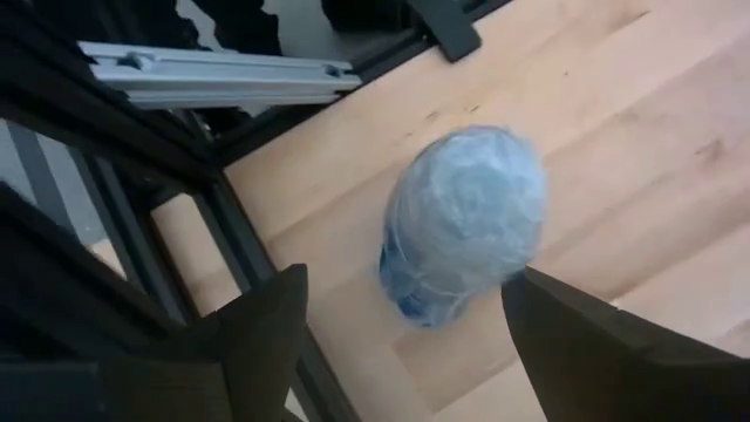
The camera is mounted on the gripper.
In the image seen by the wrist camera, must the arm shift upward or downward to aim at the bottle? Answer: up
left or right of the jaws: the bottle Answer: right
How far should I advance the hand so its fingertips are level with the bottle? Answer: 0.7 centimetres
